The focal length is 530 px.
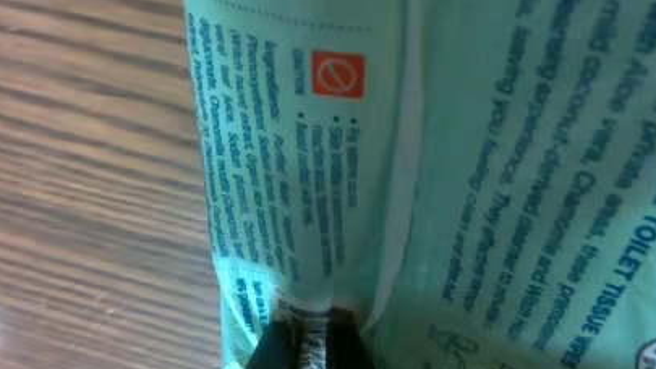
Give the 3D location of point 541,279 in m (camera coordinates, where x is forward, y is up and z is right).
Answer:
(0.078, -0.014, 0.031)

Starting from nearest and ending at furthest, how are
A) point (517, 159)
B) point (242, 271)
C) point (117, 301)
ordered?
point (517, 159), point (242, 271), point (117, 301)

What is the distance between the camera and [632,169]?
6.5 centimetres

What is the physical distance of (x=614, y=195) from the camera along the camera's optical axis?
6.7 centimetres

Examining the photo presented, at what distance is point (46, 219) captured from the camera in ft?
0.353

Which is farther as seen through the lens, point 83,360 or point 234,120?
point 83,360

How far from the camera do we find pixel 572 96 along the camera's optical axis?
0.212ft

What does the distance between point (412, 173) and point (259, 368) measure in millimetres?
37

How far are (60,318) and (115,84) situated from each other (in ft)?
0.208

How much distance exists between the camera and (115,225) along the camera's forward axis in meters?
0.105

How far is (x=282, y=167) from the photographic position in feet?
0.269

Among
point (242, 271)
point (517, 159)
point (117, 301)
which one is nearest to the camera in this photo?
point (517, 159)

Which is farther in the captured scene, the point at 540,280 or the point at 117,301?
the point at 117,301

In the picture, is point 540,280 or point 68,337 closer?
point 540,280

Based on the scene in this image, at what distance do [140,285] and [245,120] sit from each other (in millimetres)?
52

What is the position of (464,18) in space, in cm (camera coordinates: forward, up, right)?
(6.8, 2.2, 1.8)

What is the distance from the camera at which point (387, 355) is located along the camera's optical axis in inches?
3.82

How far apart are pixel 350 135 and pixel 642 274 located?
4.4cm

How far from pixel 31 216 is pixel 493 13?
9.6 cm

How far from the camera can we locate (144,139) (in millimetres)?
93

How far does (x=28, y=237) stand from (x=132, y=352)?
1.38 inches

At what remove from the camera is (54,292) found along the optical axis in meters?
0.118

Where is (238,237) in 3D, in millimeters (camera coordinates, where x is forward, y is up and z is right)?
(91, -9, -15)
